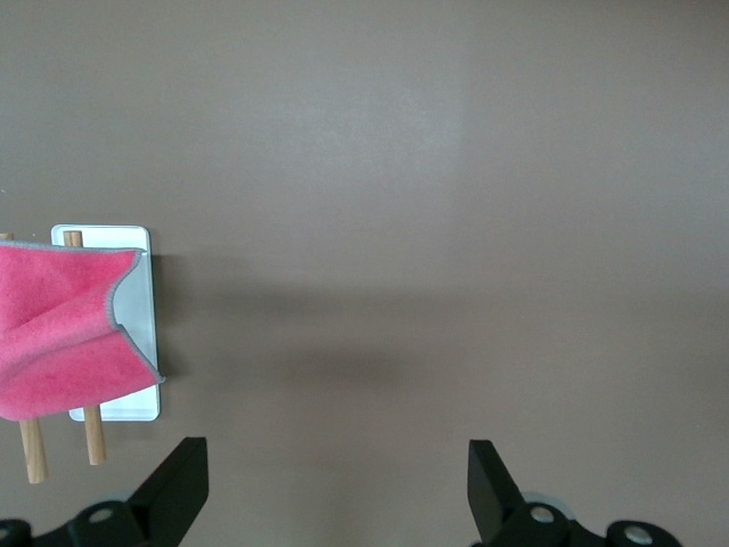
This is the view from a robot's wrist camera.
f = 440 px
Is the gripper currently to the right of the towel at (70, 358), so that it must move left?
Yes.
Question for the scene: gripper goes 20 centimeters ahead in its facing direction — is the towel at (70, 358) still beyond it?
Yes.
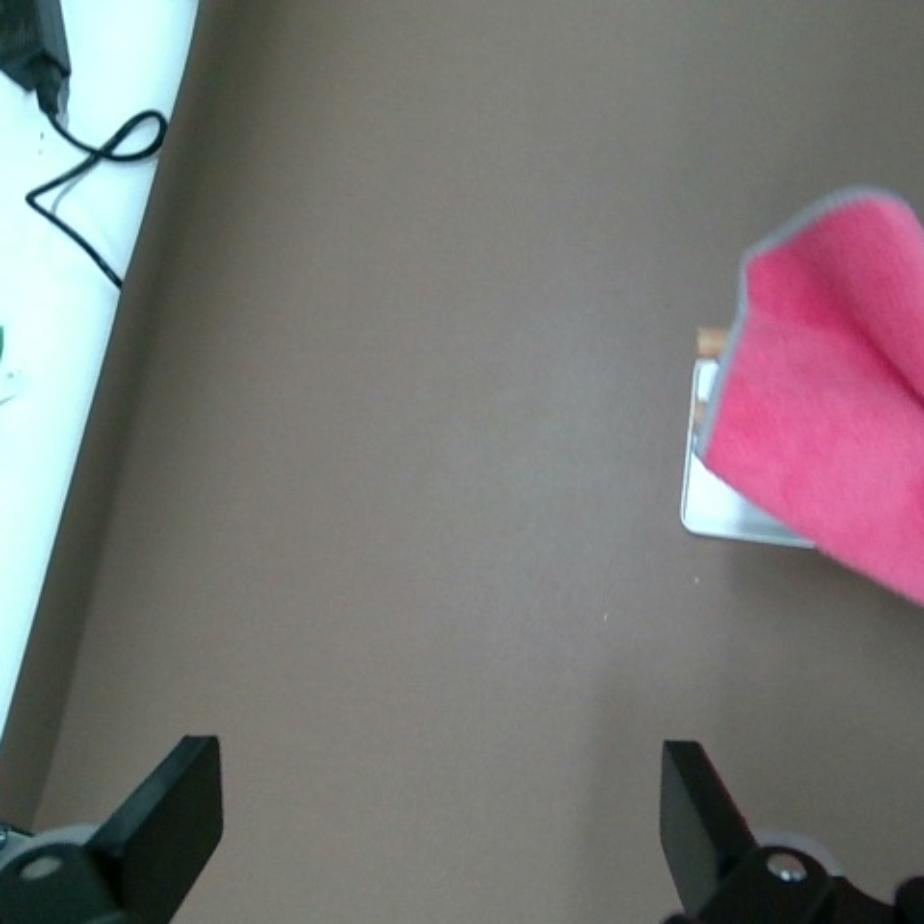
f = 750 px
Is the gripper currently to the right of the towel at (915, 424), so that it must move left?
No.
Question for the scene: gripper goes 26 centimeters ahead in its facing direction — is the towel at (915, 424) still beyond it?
No.
